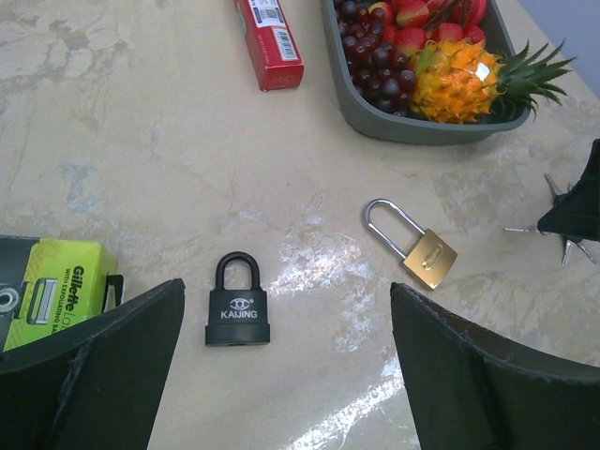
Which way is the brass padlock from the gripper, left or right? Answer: right
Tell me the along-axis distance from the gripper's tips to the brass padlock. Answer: 6 inches
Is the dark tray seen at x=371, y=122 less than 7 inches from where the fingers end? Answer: no
